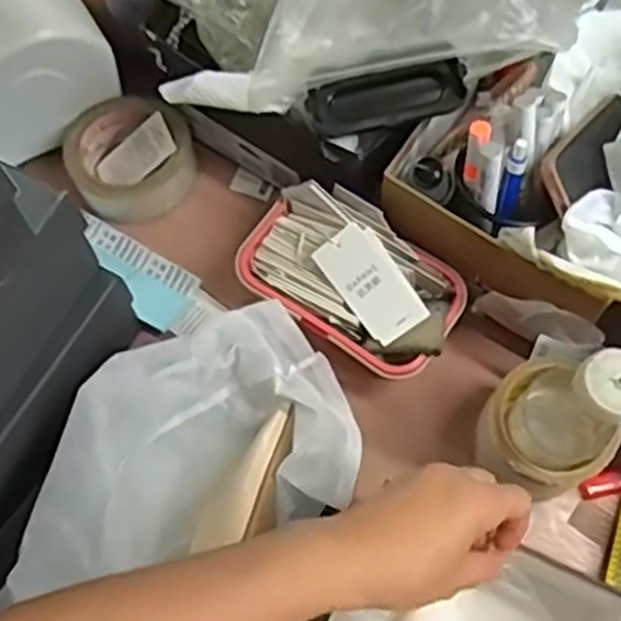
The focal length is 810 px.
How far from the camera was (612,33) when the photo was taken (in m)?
0.67

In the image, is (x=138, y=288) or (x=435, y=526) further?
(x=138, y=288)

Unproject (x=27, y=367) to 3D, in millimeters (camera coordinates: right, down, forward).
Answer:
(-185, 37, 542)

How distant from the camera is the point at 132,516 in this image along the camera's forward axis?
52.7cm

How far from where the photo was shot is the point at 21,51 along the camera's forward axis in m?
0.60

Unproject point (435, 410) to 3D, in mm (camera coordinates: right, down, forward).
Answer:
(95, 77, 610)

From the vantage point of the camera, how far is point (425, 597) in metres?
0.40

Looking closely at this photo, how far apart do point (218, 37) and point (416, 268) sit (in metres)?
0.23

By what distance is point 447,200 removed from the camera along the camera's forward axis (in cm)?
60.4

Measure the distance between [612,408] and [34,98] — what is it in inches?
19.36

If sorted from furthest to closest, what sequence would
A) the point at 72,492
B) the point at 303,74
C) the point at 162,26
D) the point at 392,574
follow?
the point at 162,26 → the point at 303,74 → the point at 72,492 → the point at 392,574

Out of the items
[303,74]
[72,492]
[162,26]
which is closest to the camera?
[72,492]

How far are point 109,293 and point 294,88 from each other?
195mm

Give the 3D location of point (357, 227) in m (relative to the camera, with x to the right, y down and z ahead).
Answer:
(0.035, -0.061, 0.594)

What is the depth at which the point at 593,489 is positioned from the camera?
0.59 metres

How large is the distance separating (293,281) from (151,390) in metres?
0.14

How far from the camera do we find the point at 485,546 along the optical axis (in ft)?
1.52

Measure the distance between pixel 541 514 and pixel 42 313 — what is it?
38.3 cm

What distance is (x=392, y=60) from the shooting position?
563mm

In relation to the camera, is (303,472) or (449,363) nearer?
(303,472)

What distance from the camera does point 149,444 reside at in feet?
1.86

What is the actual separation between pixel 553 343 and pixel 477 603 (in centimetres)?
19.2

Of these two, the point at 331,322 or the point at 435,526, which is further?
the point at 331,322
